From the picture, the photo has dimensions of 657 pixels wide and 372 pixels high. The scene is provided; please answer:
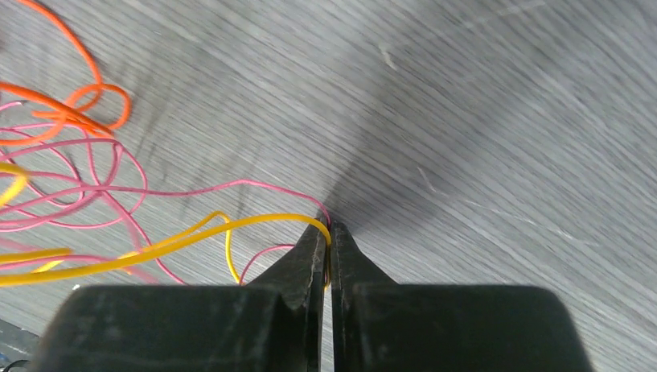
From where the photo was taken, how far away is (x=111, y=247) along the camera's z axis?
7.49 inches

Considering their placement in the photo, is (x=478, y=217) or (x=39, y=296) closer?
(x=478, y=217)

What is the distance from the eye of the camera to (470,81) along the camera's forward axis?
0.354 feet

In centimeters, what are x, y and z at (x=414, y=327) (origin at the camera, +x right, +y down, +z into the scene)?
(0.8, 1.3, 3.2)

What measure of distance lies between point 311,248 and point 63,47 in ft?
0.380

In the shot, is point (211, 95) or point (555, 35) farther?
point (211, 95)

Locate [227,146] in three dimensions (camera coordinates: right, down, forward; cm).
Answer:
(-4.0, -1.6, 13.9)

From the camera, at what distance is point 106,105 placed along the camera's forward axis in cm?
13.8

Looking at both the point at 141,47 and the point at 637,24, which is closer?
the point at 637,24

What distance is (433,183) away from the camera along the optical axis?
0.131 metres

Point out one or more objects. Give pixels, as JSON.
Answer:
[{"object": "pink-red strand", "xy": [233, 184]}, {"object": "yellow strand", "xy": [233, 227]}]

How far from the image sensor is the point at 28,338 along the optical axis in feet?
0.908

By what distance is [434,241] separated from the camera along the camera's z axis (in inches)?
5.76

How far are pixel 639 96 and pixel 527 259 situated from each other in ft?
0.236

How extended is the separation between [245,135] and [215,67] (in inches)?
1.04

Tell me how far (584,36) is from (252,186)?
12.4 centimetres

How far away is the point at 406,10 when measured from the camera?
10.0 centimetres

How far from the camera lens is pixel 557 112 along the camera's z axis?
4.25 inches
